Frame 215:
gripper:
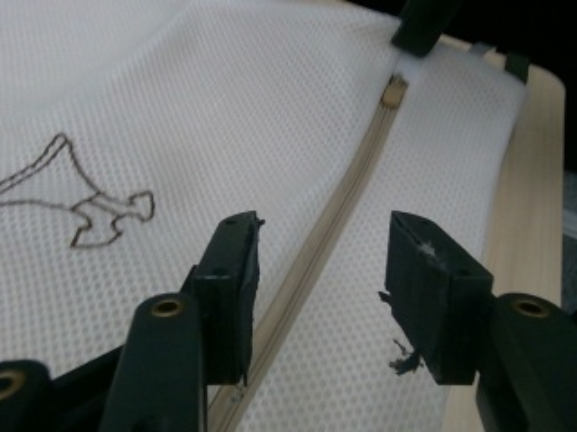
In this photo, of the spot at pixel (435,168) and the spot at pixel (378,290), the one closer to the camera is the spot at pixel (378,290).
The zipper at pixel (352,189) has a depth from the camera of 0.225 metres.
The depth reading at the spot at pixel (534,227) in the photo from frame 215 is 0.235 metres.
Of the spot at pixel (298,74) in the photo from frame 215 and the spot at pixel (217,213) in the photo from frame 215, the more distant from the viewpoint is the spot at pixel (298,74) in the photo from frame 215.
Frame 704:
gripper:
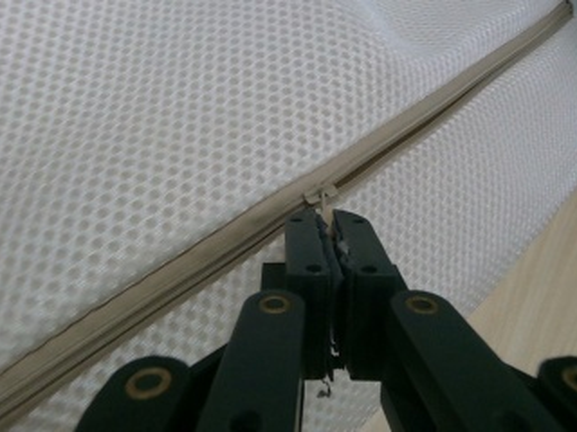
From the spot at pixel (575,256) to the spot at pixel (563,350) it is 0.057 metres.
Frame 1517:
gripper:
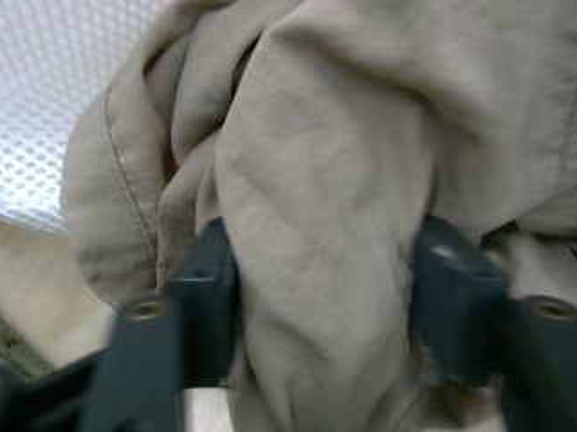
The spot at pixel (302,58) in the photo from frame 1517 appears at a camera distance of 0.073 metres.
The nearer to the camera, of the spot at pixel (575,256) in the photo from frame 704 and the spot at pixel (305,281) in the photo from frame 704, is the spot at pixel (305,281) in the photo from frame 704.
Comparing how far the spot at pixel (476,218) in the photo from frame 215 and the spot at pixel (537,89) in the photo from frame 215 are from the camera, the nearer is the spot at pixel (476,218) in the photo from frame 215.
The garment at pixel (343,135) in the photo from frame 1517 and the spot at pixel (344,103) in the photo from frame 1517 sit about 0.006 metres from each other.
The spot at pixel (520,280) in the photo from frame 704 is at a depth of 0.189 metres.
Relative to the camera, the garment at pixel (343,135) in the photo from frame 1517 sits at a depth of 0.075 metres.
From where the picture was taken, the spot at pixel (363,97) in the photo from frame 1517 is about 0.076 metres away.
